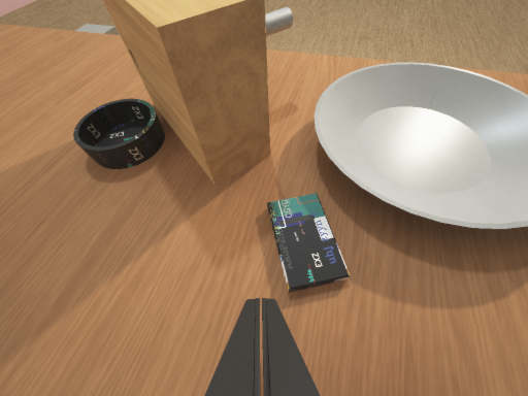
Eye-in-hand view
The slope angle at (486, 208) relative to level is 34°.
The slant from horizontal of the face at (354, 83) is 34°.
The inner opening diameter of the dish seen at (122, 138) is 5.5 cm.
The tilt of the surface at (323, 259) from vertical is 90°.
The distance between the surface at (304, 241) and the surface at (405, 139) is 12.0 cm.
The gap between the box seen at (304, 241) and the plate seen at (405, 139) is 2.2 cm.
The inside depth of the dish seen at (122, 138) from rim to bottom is 1.9 cm.
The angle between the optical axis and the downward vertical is 34°.
